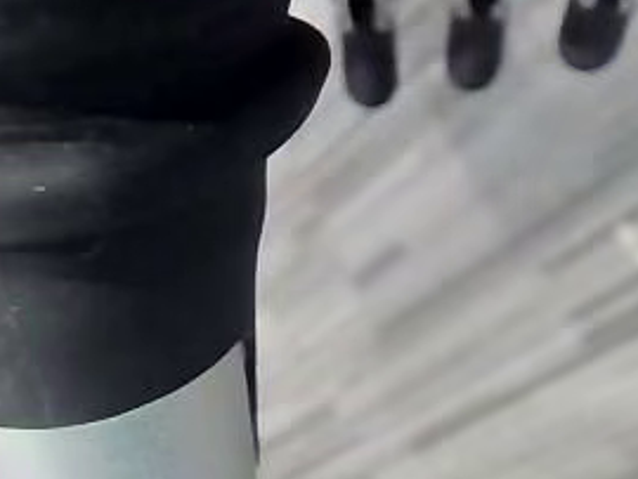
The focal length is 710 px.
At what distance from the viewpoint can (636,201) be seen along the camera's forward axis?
568 mm

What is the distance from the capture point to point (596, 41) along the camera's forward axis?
0.535 feet

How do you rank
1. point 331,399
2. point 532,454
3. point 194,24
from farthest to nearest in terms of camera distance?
point 331,399
point 532,454
point 194,24

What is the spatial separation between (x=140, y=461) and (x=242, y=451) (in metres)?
0.011

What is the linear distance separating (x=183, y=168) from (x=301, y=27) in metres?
0.019

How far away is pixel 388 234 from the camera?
2.567 feet

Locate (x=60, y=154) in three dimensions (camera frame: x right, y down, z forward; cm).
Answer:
(-1.8, -0.6, 5.3)

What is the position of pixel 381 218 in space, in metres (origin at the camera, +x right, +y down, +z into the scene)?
(0.072, -0.026, 0.790)

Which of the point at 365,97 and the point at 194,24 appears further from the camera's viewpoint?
the point at 365,97

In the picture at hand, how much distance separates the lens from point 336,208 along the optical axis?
845 mm

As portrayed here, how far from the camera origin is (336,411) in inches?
34.22

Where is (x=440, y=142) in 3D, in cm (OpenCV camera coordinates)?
(12.7, -10.2, 71.8)

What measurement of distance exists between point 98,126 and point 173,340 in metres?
0.019

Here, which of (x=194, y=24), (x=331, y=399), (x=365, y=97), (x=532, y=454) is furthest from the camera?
(x=331, y=399)

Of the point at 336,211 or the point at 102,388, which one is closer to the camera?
the point at 102,388

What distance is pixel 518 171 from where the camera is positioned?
65.1 centimetres

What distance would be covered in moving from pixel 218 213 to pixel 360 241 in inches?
30.00

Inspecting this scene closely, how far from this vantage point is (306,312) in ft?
2.954

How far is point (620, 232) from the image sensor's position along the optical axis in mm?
582

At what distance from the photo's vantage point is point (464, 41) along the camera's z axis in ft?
0.561

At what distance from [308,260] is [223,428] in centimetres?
82.0

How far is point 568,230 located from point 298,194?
37.7cm

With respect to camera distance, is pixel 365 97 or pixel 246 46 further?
pixel 365 97
